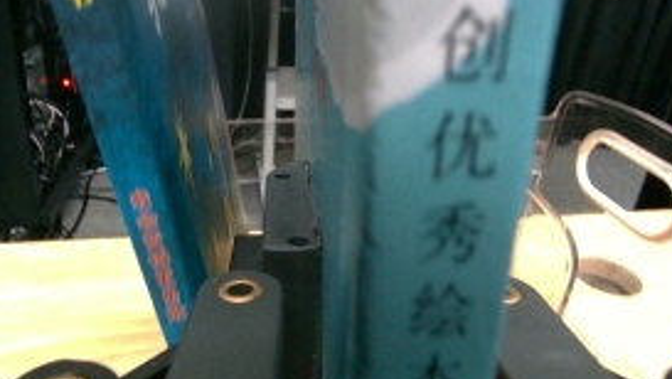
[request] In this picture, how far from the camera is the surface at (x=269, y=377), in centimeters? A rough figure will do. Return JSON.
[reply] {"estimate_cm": 6}
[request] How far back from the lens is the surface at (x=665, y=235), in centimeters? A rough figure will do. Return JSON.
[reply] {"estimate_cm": 29}
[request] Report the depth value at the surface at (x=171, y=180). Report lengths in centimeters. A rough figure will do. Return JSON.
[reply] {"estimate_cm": 10}
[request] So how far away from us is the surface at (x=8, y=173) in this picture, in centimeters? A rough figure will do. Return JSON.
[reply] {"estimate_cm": 130}
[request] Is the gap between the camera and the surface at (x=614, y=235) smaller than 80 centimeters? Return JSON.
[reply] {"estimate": true}
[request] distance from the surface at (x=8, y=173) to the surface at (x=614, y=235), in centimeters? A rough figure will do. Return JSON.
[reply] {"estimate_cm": 140}
